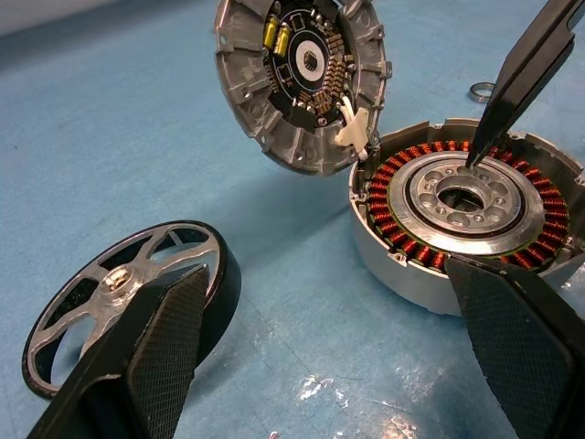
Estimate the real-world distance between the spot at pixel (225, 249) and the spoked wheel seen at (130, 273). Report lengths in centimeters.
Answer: 3.8 centimeters
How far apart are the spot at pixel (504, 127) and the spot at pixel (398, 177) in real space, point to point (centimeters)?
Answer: 4.5 centimeters
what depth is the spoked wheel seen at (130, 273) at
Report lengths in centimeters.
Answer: 14.0 centimeters
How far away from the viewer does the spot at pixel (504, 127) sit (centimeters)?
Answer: 12.9 centimeters
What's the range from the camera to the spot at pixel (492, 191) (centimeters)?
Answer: 14.6 centimeters
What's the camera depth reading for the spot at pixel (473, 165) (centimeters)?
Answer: 15.1 centimeters
